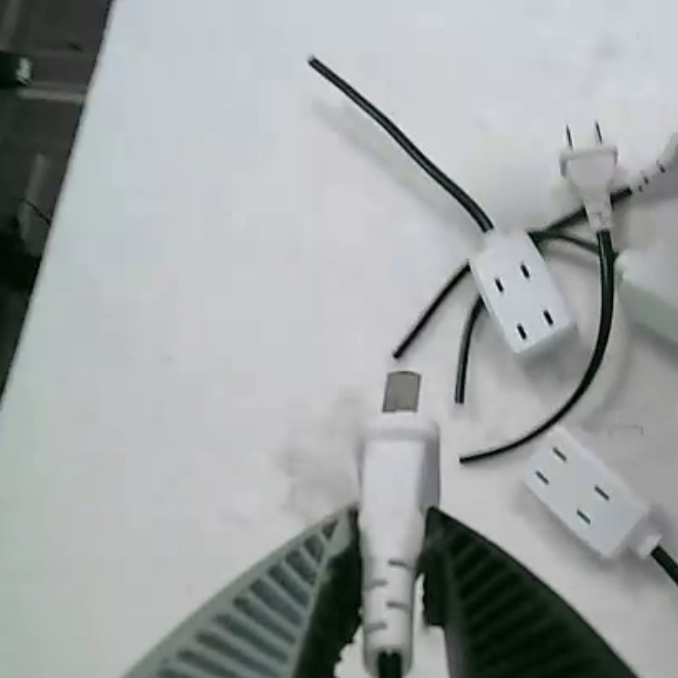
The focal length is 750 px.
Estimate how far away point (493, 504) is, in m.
0.322
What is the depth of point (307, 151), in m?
0.392
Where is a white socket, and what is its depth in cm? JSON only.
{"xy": [590, 491], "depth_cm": 30.3}
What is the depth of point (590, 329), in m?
0.317
